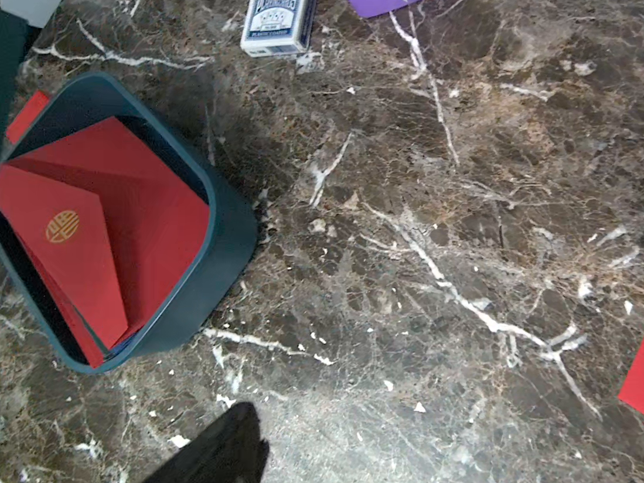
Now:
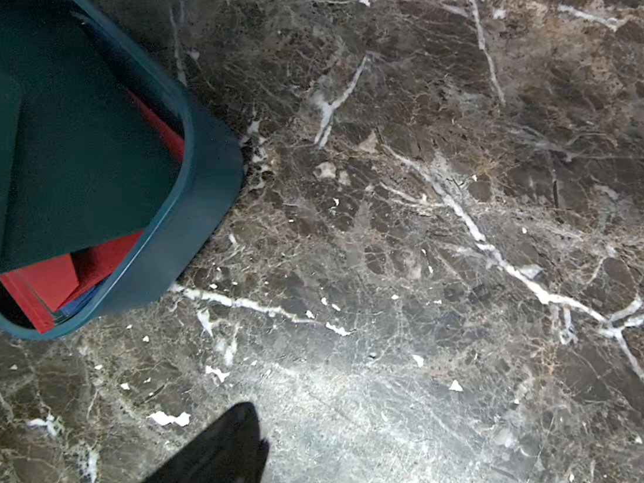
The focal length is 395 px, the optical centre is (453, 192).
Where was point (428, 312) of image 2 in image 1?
[397, 342]
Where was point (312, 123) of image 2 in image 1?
[308, 188]
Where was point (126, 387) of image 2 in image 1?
[153, 414]
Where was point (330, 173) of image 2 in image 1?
[320, 227]
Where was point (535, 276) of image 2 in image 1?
[486, 308]
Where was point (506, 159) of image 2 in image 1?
[460, 209]
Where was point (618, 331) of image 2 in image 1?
[557, 354]
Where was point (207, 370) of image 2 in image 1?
[217, 398]
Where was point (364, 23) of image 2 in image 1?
[350, 107]
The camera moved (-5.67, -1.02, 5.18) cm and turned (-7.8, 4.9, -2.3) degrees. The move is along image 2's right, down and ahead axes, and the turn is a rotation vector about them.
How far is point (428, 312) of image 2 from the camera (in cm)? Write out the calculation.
Same point in image 1: (397, 342)
Lens distortion: small, but non-square pixels can throw off triangulation
Estimated depth ≈ 26.1 cm
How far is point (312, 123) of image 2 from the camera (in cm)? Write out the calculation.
Same point in image 1: (308, 188)
Lens distortion: small
With the camera's turn undone = (308, 188) rotated by (7.8, -4.9, 2.3) degrees = (268, 126)
Shift in x = 268 - 312 = -44 px
Pixels from centre = 268 - 453 = -185 px
Depth = (focal length × move right - pixels from centre × move ahead) / shift = (395 × (-5.67) - (-185) × 5.18) / (-44) = (-2239.65 - (-958.3)) / (-44) = -1281.35 / (-44) = 29.1 cm
